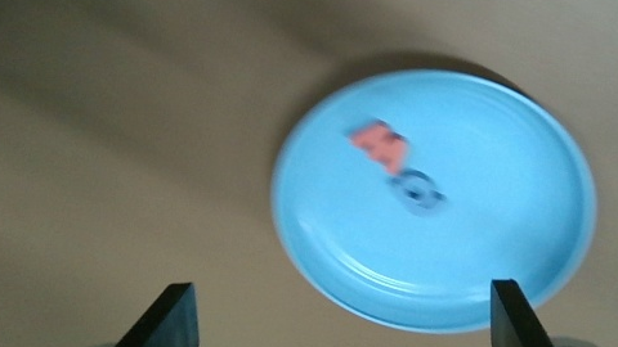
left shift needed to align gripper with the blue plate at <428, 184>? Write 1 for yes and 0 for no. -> 0
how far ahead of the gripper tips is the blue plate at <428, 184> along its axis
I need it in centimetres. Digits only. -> 15.3
